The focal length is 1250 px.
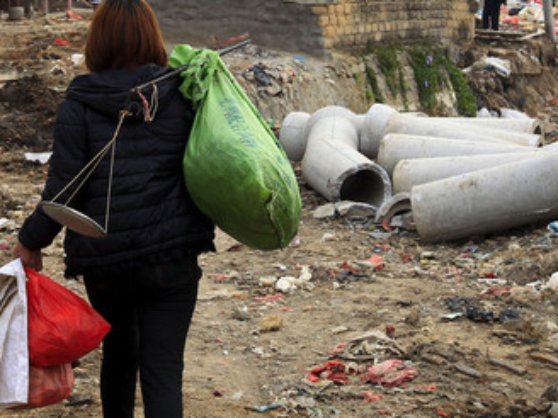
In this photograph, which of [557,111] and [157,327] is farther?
[557,111]

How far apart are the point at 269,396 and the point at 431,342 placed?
1.32 m

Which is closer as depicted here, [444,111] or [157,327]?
[157,327]

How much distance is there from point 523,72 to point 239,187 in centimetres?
1782

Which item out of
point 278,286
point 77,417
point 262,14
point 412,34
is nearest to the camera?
point 77,417

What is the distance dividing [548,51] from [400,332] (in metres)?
16.2

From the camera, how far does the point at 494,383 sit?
619 cm

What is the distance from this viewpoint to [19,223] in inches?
363

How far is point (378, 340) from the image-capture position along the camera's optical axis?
6.73 m

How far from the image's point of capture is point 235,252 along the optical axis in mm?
9235

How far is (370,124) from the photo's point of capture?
1237 centimetres

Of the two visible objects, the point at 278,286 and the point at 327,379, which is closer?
the point at 327,379

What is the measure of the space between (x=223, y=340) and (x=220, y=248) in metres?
2.46

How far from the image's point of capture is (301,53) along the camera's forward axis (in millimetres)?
16326

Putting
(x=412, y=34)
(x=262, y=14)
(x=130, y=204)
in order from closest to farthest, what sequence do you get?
(x=130, y=204) < (x=262, y=14) < (x=412, y=34)

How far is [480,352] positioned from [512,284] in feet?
5.62

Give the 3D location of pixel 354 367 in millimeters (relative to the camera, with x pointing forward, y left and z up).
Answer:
(6357, -372, -790)

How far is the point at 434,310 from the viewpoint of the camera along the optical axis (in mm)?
7666

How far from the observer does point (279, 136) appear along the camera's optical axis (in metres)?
12.6

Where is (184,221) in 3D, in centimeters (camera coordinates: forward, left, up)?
(402, 30, -4)

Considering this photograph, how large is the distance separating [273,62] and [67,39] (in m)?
4.91

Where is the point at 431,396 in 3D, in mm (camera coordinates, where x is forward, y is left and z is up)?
(5920, -696, -863)

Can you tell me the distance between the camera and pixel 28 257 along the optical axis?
408 cm
